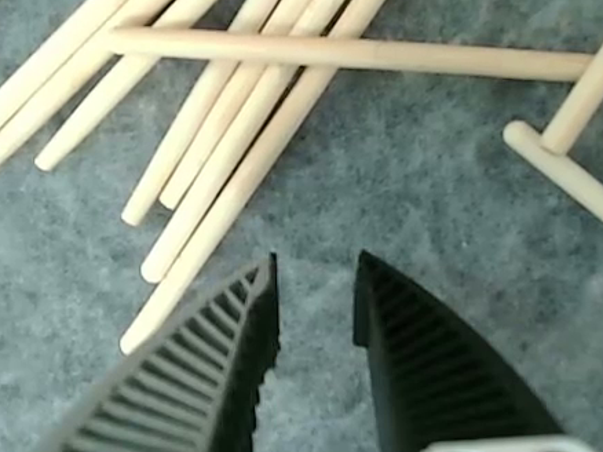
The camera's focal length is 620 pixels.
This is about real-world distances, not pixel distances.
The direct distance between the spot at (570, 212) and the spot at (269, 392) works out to eight centimetres.
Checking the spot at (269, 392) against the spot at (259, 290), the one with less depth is the spot at (259, 290).
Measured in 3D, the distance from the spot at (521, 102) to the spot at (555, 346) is five centimetres.
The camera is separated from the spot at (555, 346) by thirteen centimetres.
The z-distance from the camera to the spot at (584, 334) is thirteen centimetres.
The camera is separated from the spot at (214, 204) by thirteen centimetres.
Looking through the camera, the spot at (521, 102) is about twelve centimetres away.
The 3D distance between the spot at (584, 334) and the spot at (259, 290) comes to seven centimetres.
